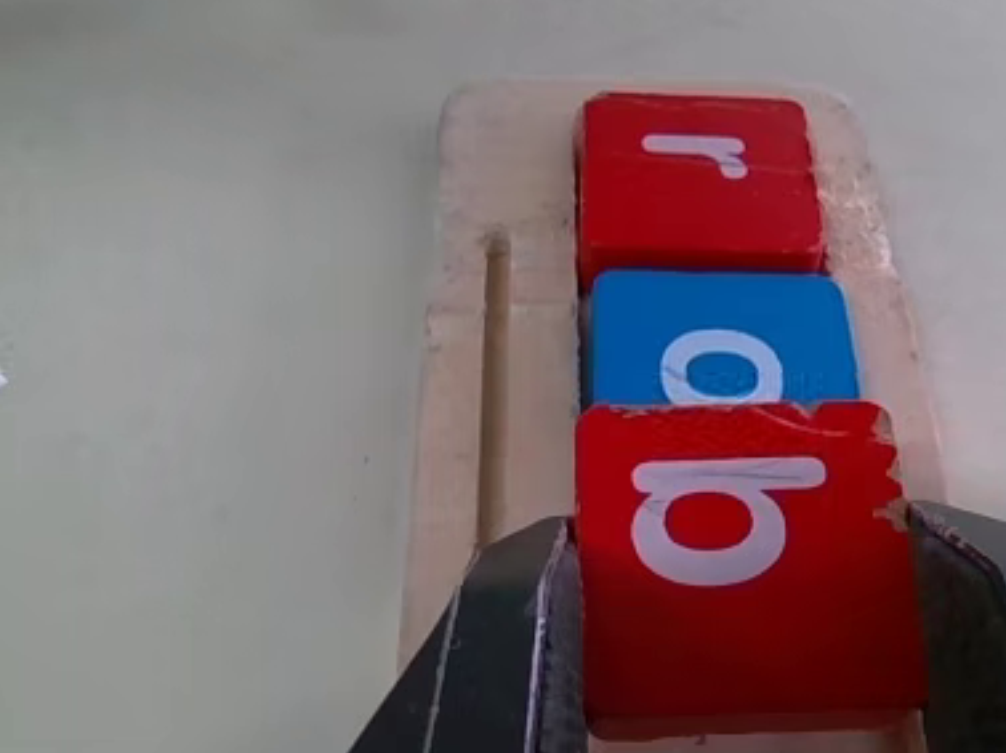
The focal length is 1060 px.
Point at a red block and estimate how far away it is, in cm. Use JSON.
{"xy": [749, 594], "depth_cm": 9.4}
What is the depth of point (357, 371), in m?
0.129
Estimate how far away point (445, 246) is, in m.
0.136
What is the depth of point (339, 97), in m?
0.156
